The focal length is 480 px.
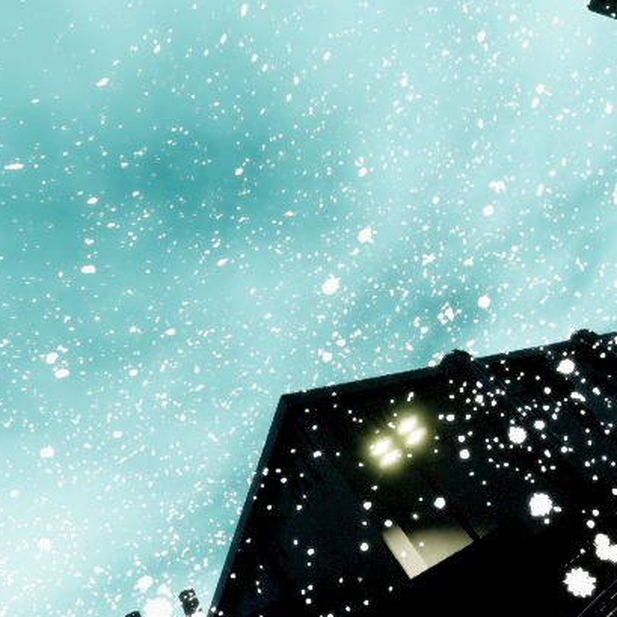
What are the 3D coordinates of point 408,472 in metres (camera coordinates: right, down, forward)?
(4.83, 7.81, 21.89)

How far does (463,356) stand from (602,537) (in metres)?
24.3

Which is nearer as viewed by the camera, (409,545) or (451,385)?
(409,545)

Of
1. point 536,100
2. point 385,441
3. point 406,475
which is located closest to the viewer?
point 536,100

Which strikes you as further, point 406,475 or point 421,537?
point 406,475

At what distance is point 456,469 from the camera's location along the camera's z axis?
22.8 meters

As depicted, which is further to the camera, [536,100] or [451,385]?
[451,385]

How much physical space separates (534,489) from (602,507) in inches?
130

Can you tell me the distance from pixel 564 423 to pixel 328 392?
1675cm

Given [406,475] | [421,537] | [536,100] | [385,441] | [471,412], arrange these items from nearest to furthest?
[536,100] → [385,441] → [421,537] → [406,475] → [471,412]

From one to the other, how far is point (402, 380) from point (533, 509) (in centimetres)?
2320

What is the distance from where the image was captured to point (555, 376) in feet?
105

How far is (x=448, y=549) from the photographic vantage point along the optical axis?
18.7m

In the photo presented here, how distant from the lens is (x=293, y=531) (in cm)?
2483

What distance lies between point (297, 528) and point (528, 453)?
13384 millimetres

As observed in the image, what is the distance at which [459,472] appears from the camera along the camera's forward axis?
22.6m

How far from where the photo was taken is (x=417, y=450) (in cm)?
2343

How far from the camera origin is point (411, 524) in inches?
763

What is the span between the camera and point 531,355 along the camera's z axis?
3324 cm

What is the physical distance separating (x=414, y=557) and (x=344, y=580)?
5.23m

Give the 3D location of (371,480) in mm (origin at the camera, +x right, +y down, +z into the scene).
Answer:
(2958, 7722, 20894)

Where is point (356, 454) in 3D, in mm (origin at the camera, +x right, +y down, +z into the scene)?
(2395, 6864, 22001)

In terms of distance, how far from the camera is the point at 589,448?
89.1ft
